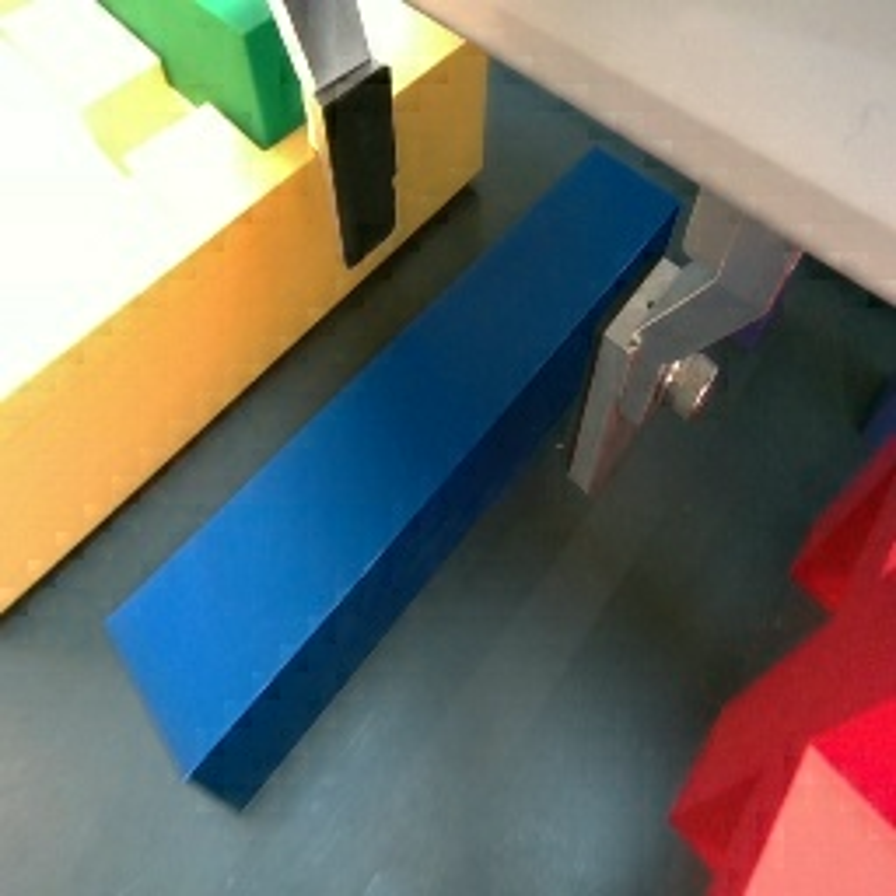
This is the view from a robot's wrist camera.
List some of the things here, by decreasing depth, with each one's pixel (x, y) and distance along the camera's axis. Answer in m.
1. yellow block: [82, 50], 0.206 m
2. blue rectangular block: [880, 428], 0.189 m
3. yellow block: [225, 253], 0.167 m
4. green block: [232, 57], 0.167 m
5. red block: [827, 561], 0.159 m
6. blue rectangular block: [250, 631], 0.126 m
7. red block: [729, 803], 0.115 m

